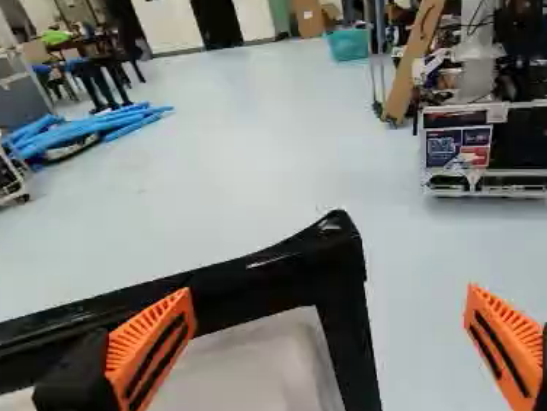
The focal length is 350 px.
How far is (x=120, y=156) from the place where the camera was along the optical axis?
3072 millimetres

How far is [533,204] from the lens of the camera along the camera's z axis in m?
1.310

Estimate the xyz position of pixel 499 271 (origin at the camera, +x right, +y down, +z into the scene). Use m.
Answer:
(0.775, 0.229, 1.074)

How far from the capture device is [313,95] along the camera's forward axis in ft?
11.113

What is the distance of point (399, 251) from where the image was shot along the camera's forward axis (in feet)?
4.241

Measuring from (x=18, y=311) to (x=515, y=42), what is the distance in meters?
2.256

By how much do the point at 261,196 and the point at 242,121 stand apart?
1.391 metres

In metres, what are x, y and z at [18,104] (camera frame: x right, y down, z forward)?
(-2.246, -0.892, 3.503)

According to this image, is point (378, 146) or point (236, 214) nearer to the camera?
point (236, 214)

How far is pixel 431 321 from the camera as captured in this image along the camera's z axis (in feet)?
3.268

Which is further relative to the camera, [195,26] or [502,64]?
[195,26]

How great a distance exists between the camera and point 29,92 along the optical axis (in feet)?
11.805

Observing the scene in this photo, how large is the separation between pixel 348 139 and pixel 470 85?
3.372 feet

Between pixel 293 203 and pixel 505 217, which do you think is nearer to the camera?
pixel 505 217

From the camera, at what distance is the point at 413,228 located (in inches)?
54.66

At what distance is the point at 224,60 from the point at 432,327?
6092mm

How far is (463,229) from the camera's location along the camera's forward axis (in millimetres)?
1299
